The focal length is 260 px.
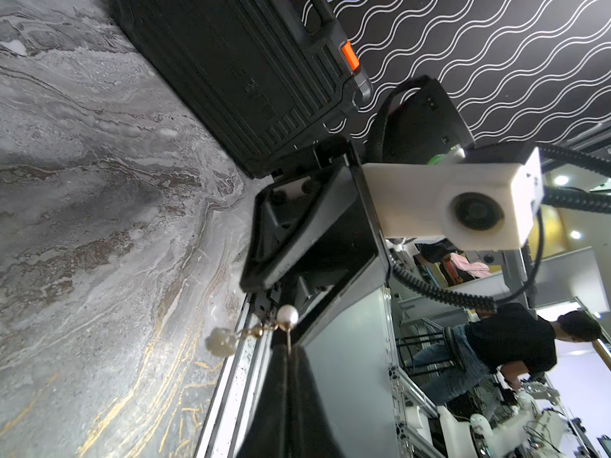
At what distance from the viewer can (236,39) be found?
379 millimetres

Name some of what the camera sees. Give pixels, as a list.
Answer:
- pale carved drop [220,341]

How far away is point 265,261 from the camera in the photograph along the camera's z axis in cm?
13.1

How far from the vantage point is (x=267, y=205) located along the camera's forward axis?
0.168m

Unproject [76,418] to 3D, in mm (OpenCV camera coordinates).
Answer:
(-187, 145, 205)

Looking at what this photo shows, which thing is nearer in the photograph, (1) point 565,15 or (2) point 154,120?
(2) point 154,120

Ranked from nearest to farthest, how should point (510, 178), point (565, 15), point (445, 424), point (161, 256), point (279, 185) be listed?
1. point (510, 178)
2. point (279, 185)
3. point (161, 256)
4. point (565, 15)
5. point (445, 424)

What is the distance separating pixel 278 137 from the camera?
1.528 feet

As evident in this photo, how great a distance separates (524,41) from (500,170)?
0.526 metres

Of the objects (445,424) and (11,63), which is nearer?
(11,63)

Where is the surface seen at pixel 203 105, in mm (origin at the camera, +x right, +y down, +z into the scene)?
(-188, -211, 450)

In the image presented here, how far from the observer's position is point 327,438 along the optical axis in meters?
0.059

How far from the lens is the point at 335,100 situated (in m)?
0.413

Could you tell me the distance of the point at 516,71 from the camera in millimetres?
494

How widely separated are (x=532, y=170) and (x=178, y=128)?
459 mm

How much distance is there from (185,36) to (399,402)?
0.863m

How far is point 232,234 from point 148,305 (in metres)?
0.175

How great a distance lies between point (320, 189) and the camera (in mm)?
147
